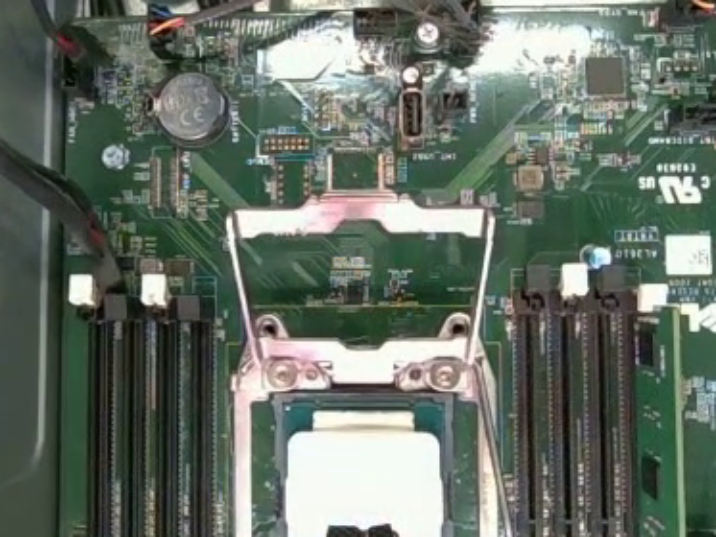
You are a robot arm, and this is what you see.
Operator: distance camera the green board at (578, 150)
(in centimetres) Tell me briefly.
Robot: From where the picture was taken, the green board at (578, 150) is about 22.3 cm away.
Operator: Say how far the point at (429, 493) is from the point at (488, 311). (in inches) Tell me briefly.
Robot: The distance from the point at (429, 493) to the point at (488, 311) is 2.1 in.
